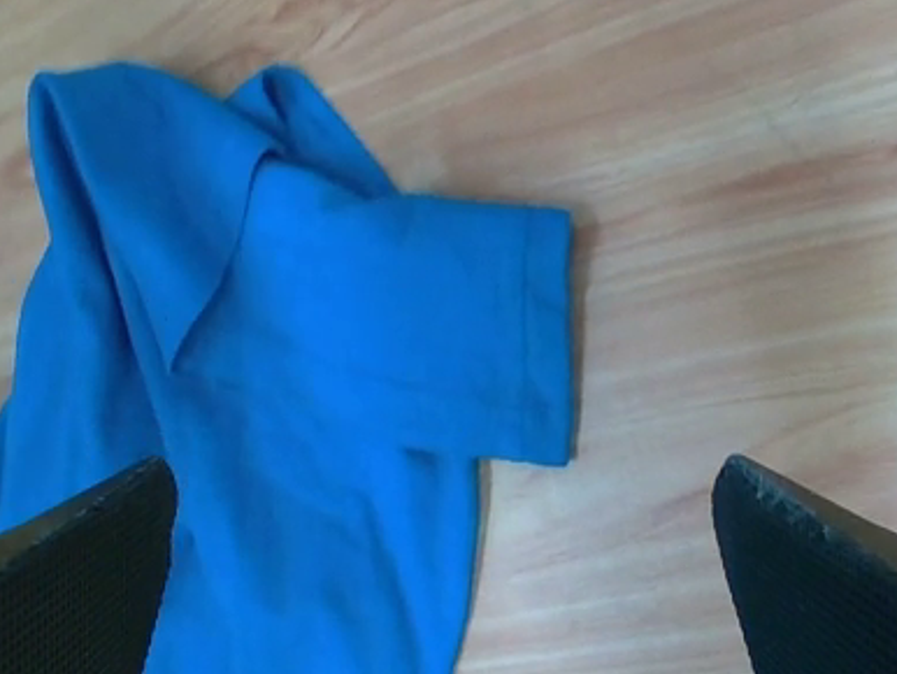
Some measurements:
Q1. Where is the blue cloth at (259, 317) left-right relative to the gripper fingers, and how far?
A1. left: 7.2 cm

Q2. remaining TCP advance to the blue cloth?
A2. 14.9 cm

